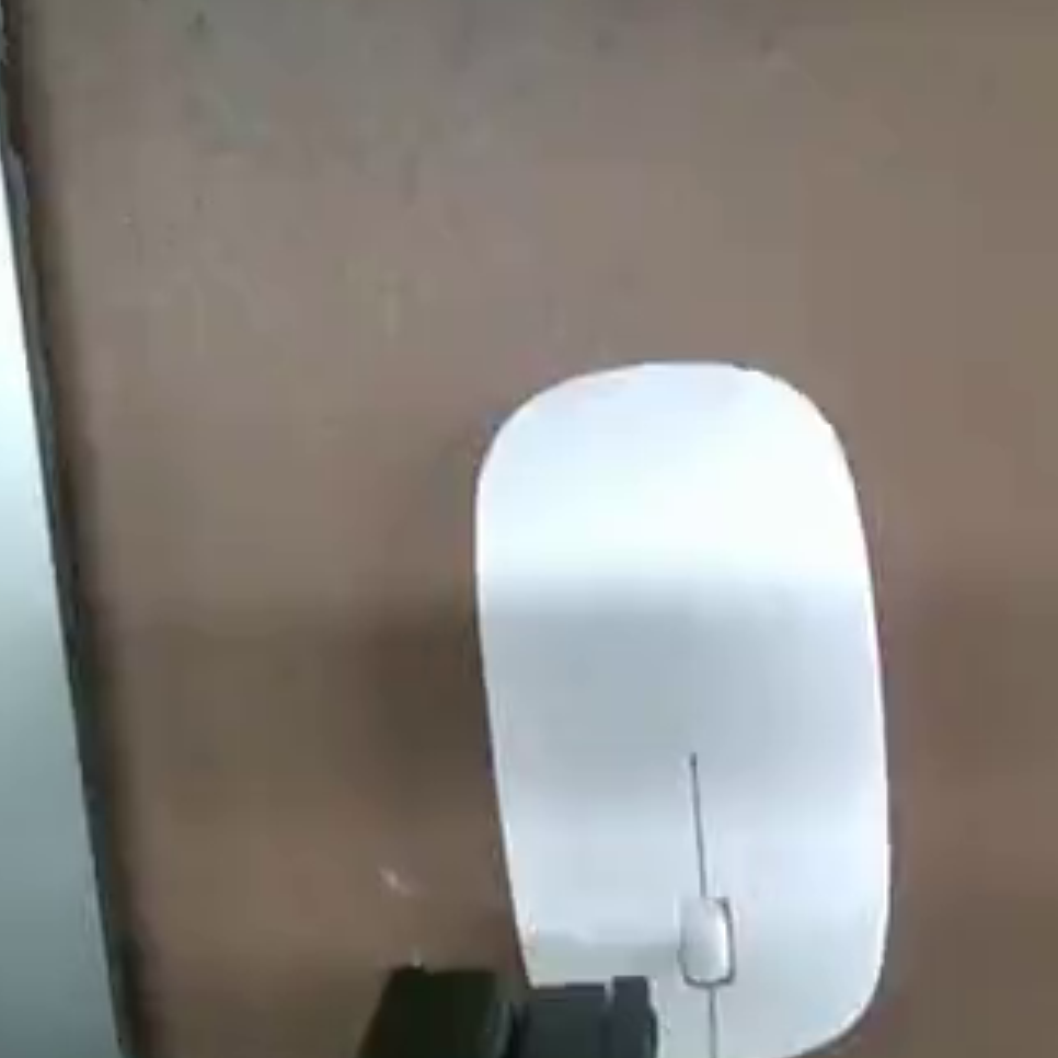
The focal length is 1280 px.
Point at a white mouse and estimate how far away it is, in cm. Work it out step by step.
Pixel: (681, 668)
Opposite edges: (490, 737), (882, 698)
Size in the image = √((882 - 490)² + (737 - 698)²) = 394 px
Physical size ≈ 6.1 cm
Distance = focal length × physical size / size in the image = 1280 × 6.1 / 394 = 19.8 cm
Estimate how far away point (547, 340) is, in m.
0.196
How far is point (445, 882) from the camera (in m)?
0.207
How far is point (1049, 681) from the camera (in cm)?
20.7
